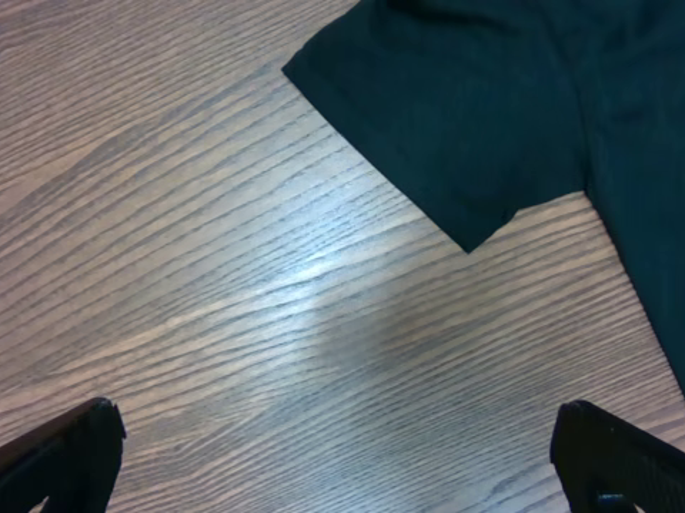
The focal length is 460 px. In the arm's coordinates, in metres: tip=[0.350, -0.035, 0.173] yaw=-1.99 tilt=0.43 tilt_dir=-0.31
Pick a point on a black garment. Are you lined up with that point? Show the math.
Black garment: pixel (514, 101)
Spot straight below the gripper: (352, 312)
Gap right in the image ≈ 0.093 m
Gap up in the image ≈ 0.125 m
Image right, in the arm's axes = (cos(yaw), sin(yaw)) = (cos(-1.99), sin(-1.99)) = (-0.407, -0.913)
Image up, in the arm's axes = (-sin(yaw), cos(yaw)) = (0.913, -0.407)
Move = gap right × image right + gap up × image up = 0.093 × (-0.407, -0.913) + 0.125 × (0.913, -0.407) = (0.076, -0.136) m
Target = tip + move = (0.350, -0.035) + (0.076, -0.136) = (0.426, -0.171) m
Length of the move = √(0.076² + (-0.136)²) = 0.156 m
Lined up (within 0.02 m)? 0.156 ≥ 0.02, so no
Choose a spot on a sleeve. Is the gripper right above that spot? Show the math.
Sleeve: pixel (437, 83)
Spot straight below the gripper: (352, 312)
Gap right in the image ≈ 0.049 m
Gap up in the image ≈ 0.136 m
Image right, in the arm's axes = (cos(yaw), sin(yaw)) = (cos(-1.99), sin(-1.99)) = (-0.407, -0.913)
Image up, in the arm's axes = (-sin(yaw), cos(yaw)) = (0.913, -0.407)
Move = gap right × image right + gap up × image up = 0.049 × (-0.407, -0.913) + 0.136 × (0.913, -0.407) = (0.104, -0.100) m
Target = tip + move = (0.350, -0.035) + (0.104, -0.100) = (0.454, -0.135) m
Length of the move = √(0.104² + (-0.100)²) = 0.144 m
Lined up (within 0.02 m)? 0.144 ≥ 0.02, so no
